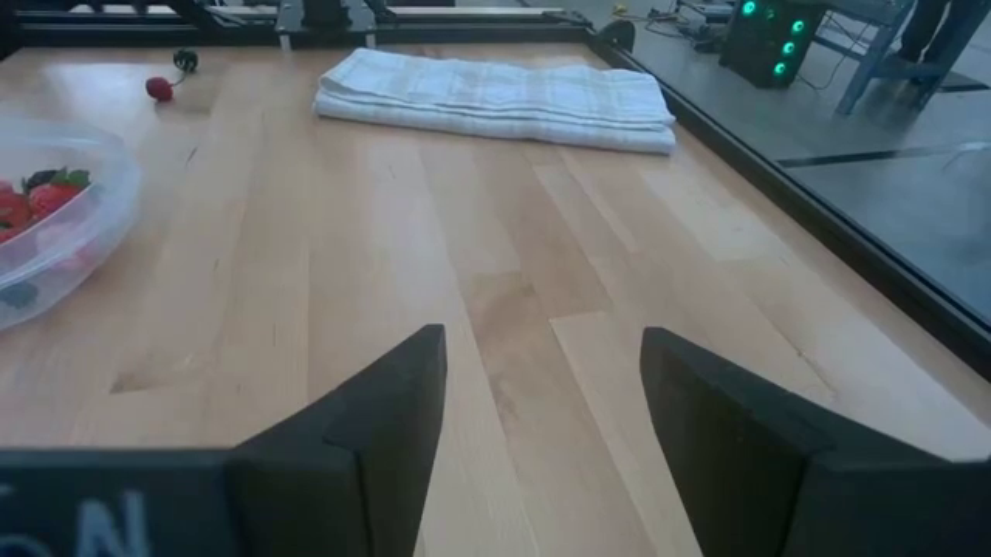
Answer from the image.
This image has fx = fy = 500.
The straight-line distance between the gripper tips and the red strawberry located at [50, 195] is 34 centimeters.
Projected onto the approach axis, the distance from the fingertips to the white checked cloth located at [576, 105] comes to 44 centimeters.
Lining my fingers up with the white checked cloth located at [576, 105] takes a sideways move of 7 centimeters to the right.
